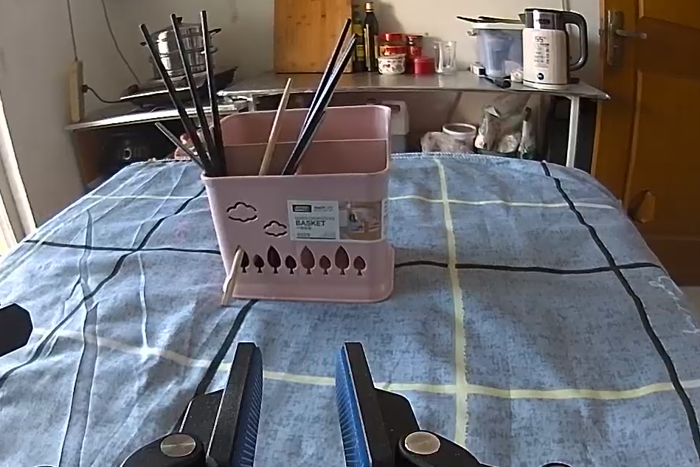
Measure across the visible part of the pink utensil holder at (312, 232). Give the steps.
Physical size ~ 14.0 cm
Edges: (209, 207), (386, 203)
Size in pixels = sqrt((386 - 209)**2 + (207 - 203)**2) = 177 px
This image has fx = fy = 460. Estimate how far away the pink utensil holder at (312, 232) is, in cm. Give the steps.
Depth = focal length * physical size / size in pixels = 460 * 14.0 / 177 = 36.4 cm
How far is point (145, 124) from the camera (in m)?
1.641
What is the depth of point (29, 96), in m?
1.355
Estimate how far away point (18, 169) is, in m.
1.370
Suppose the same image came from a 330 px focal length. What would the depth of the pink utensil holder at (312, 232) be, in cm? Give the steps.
Depth = focal length * physical size / size in pixels = 330 * 14.0 / 177 = 26.1 cm
